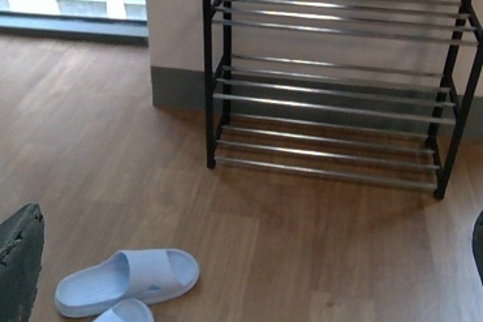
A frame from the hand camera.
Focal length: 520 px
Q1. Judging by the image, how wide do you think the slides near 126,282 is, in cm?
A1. approx. 7.5 cm

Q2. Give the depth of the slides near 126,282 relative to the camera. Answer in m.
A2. approx. 0.821 m

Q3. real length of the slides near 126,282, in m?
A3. approx. 0.232 m

